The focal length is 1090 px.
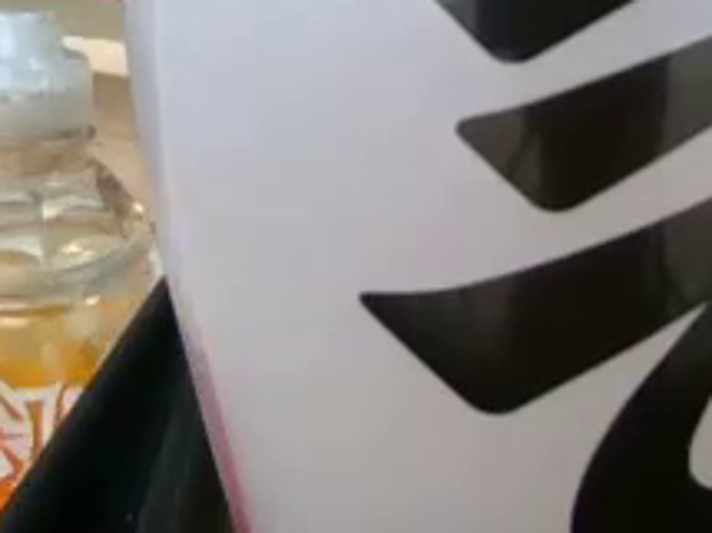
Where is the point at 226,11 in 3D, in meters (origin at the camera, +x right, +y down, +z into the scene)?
(-0.007, -0.015, 0.066)

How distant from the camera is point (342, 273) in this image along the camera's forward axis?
6.8cm

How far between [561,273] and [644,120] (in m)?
0.010

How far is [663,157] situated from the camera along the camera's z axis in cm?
6.1

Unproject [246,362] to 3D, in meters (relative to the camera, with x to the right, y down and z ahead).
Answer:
(-0.007, 0.007, 0.077)

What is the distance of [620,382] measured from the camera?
0.067 meters

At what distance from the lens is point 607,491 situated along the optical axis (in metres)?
0.071

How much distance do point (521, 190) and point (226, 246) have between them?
0.069 ft

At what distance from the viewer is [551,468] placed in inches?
2.77

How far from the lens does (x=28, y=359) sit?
0.320 m

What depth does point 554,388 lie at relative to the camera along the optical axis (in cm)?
6.8

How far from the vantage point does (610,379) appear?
6.7 centimetres

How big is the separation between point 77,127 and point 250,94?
267mm

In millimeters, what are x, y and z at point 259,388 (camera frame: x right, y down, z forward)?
(-7, 9, 77)

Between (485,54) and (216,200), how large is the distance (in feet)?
0.069

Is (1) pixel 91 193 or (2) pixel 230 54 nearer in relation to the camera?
(2) pixel 230 54

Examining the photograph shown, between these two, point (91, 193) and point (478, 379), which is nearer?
point (478, 379)

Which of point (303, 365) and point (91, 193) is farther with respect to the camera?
point (91, 193)

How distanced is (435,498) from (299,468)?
1.1 centimetres

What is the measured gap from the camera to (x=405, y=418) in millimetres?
71

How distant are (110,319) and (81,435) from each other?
0.238 m
